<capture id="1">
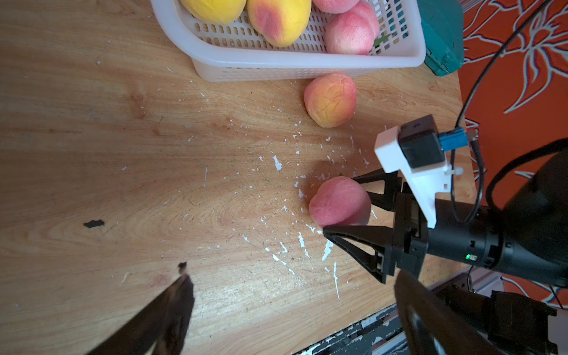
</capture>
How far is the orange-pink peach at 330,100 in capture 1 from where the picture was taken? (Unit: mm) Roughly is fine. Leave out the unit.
257
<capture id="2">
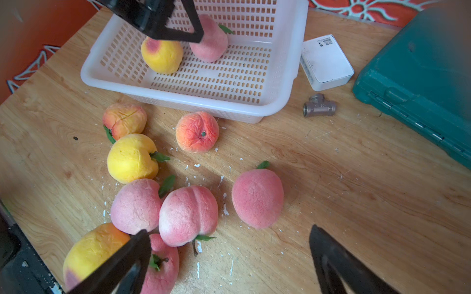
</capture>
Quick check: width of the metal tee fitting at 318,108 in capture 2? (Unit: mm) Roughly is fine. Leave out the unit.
36
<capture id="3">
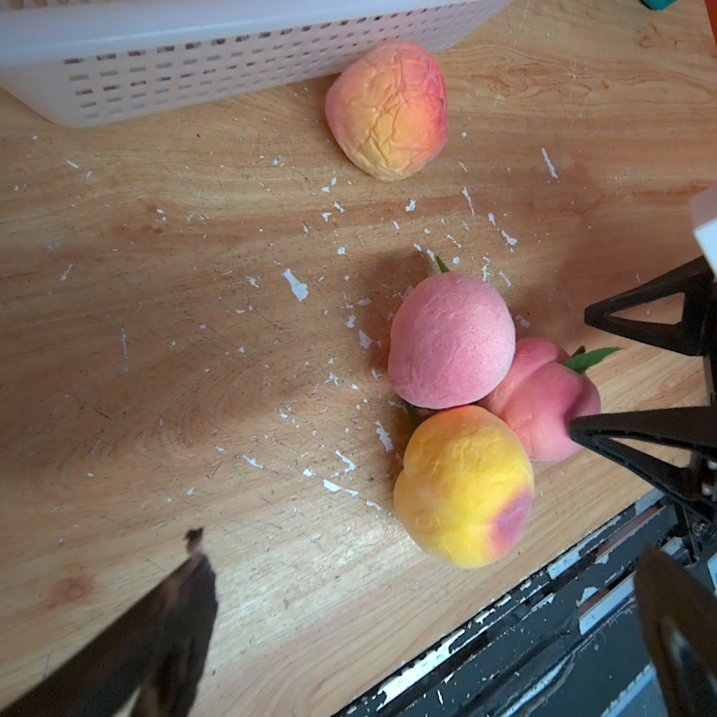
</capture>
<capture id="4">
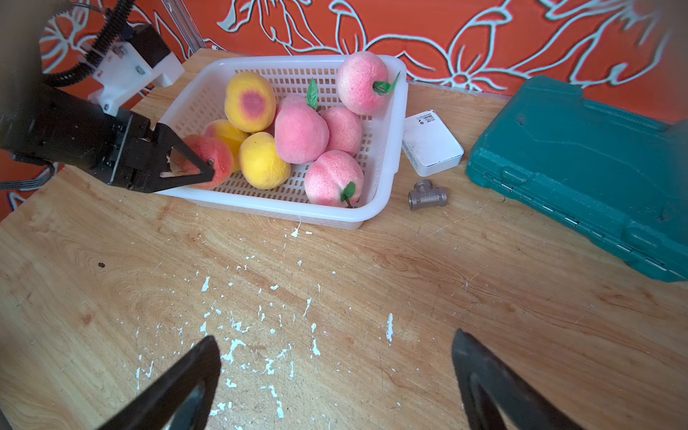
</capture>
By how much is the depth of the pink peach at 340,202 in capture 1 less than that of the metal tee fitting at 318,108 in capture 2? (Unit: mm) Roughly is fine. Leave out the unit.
53
